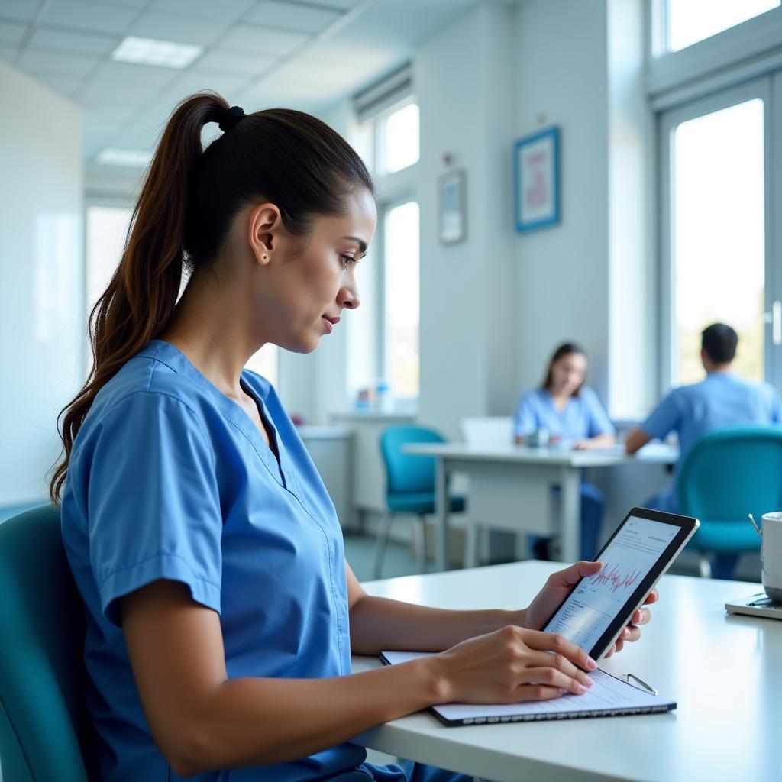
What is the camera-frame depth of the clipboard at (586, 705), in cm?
75.7
